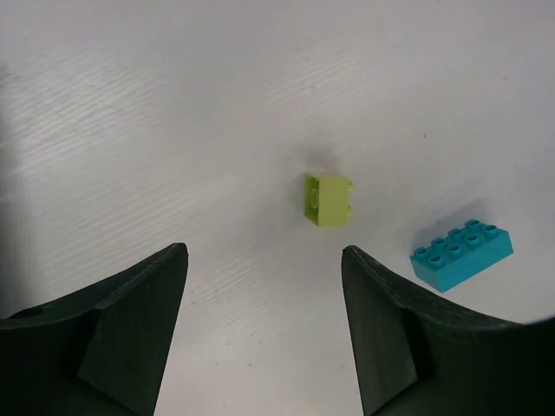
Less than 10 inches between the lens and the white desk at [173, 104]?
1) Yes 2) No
1) Yes
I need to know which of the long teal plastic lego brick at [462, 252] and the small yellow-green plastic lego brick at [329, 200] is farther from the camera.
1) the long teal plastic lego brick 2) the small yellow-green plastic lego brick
1) the long teal plastic lego brick
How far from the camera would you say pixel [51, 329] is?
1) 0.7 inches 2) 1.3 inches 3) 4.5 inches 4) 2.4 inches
4) 2.4 inches
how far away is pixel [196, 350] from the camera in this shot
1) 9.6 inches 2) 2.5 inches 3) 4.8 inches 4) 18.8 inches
1) 9.6 inches
